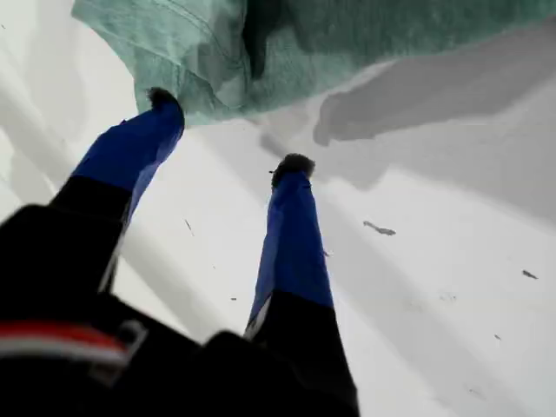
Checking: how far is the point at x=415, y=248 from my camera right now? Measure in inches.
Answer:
6.6 in
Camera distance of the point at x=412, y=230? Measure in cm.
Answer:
16.5 cm
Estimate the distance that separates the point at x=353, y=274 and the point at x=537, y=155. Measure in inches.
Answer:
3.7 in
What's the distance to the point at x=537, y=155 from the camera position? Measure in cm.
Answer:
12.7 cm
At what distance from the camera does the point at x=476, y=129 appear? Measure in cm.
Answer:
13.3 cm
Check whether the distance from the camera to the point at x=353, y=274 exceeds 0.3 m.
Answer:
no
